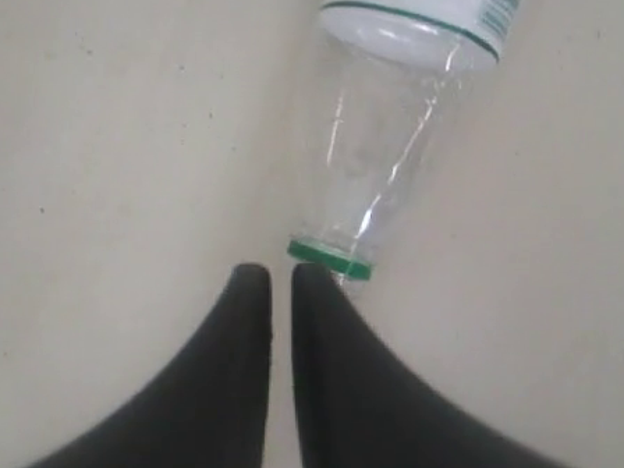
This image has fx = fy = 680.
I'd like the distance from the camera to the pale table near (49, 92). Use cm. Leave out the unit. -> 29.3
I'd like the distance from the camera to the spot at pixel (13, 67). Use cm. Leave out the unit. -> 29.4
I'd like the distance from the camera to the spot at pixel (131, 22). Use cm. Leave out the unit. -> 29.2
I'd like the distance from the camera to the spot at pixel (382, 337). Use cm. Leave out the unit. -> 28.3
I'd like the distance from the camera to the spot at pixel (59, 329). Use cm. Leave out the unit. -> 28.9
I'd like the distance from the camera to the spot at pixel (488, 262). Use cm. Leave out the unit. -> 28.2
